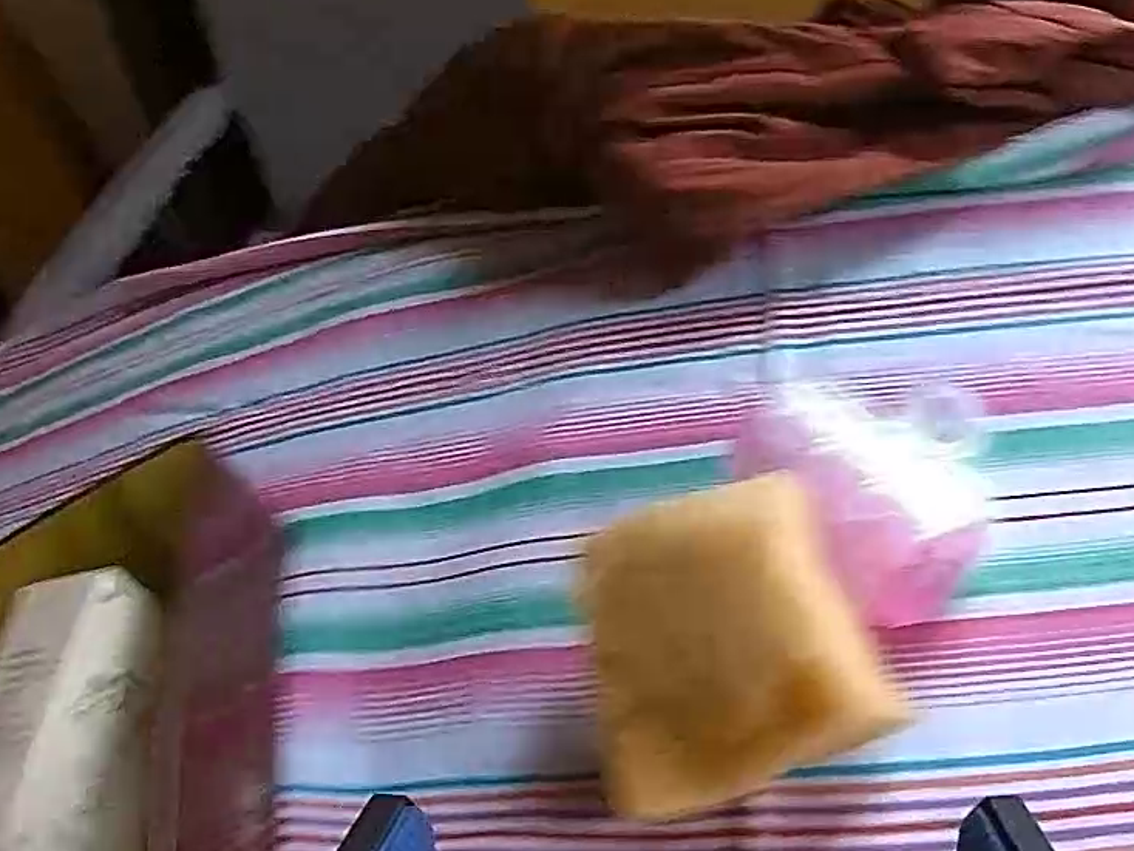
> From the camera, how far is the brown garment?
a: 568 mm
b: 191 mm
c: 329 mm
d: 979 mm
c
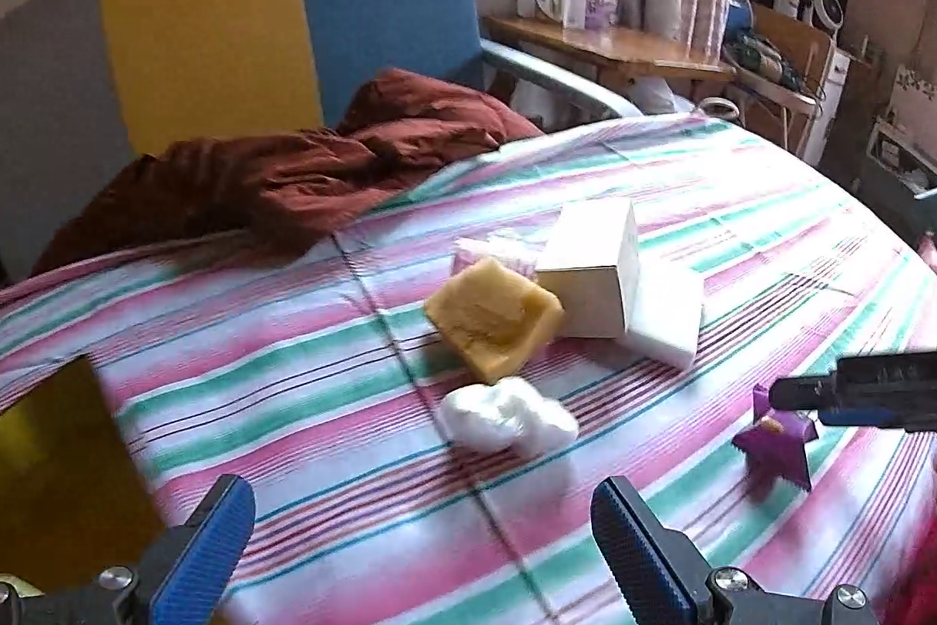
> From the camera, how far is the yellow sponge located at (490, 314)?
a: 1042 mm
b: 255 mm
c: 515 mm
b
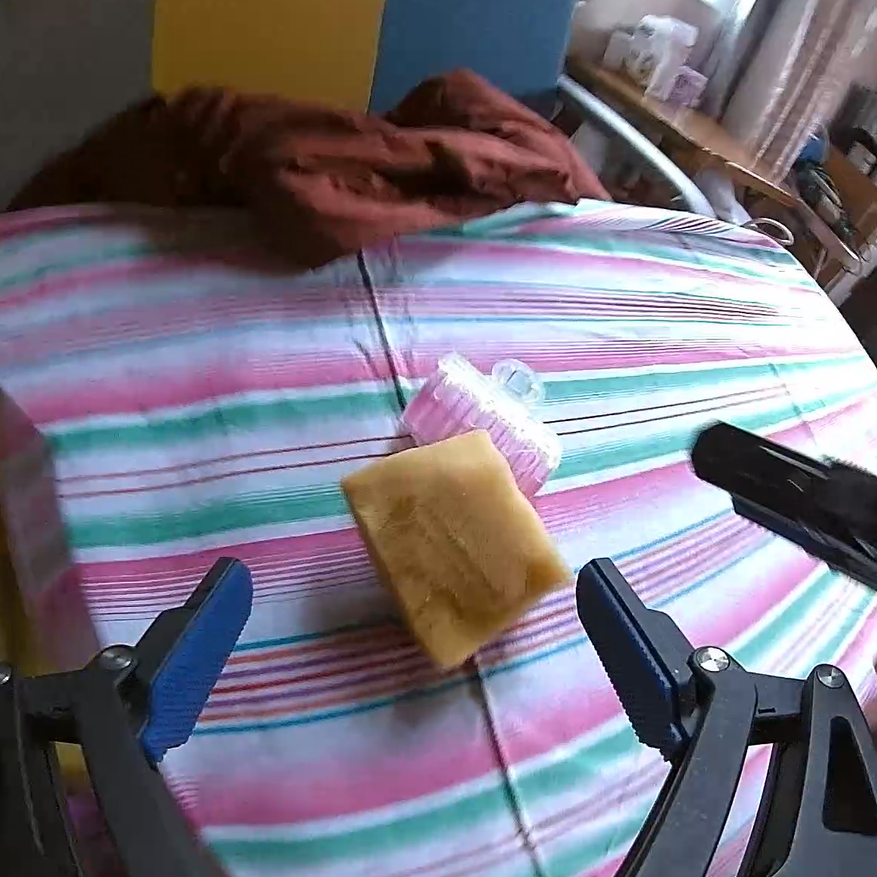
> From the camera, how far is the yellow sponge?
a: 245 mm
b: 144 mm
b
